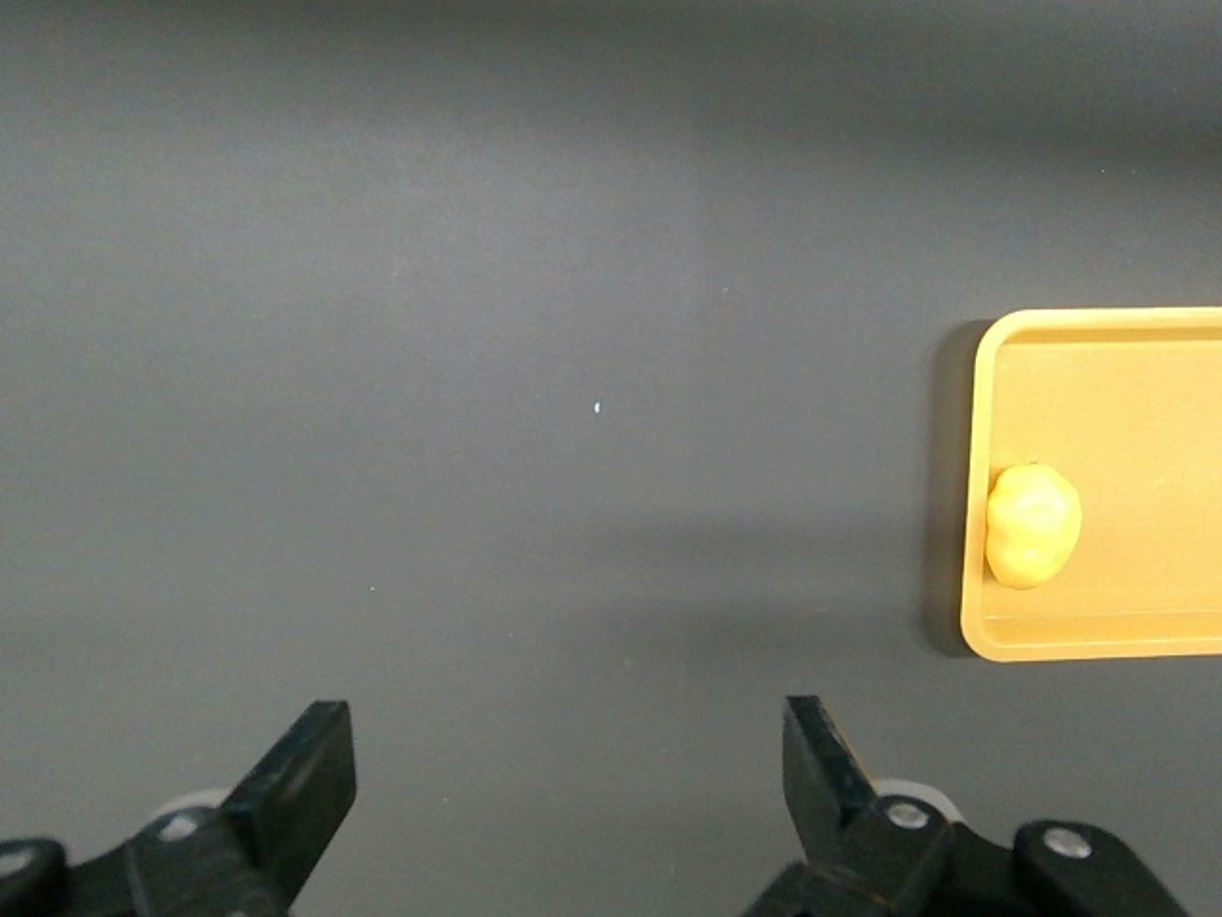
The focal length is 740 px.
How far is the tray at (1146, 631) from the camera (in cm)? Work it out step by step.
True size ≈ 26.1 cm
Opposite edges: (1091, 310), (1091, 656)
Size in the image = 656 - 310 = 346 px
Depth = focal length × true size / size in the image = 740 × 26.1 / 346 = 55.8 cm
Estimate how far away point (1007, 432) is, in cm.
55.6
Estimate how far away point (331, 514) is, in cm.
55.4
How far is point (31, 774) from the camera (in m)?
0.578
